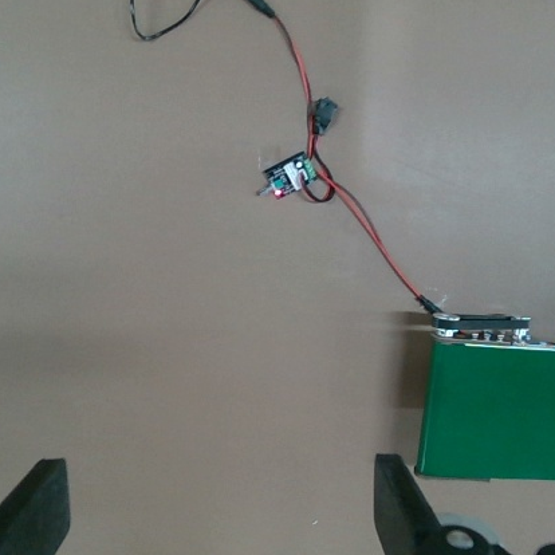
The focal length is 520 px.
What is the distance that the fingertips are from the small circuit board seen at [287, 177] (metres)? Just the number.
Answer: 0.44
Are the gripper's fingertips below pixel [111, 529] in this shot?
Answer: no
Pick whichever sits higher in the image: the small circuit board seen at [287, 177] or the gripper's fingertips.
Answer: the small circuit board seen at [287, 177]
